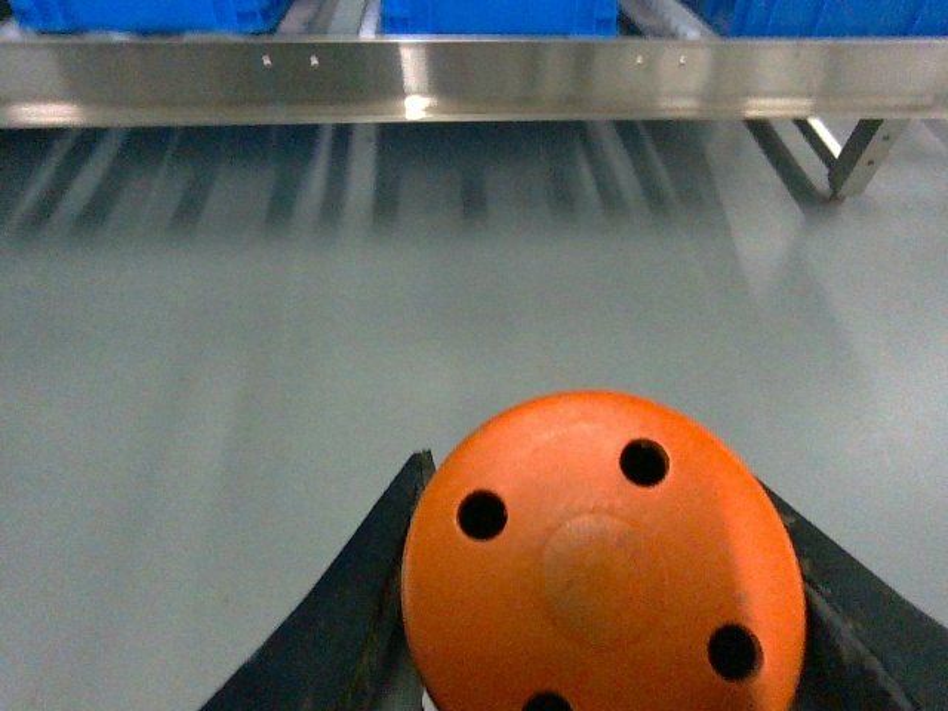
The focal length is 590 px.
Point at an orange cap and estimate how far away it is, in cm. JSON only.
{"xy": [600, 562], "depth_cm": 6.6}
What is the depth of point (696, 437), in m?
0.07
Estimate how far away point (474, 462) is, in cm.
7.3
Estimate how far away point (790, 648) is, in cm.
6.4
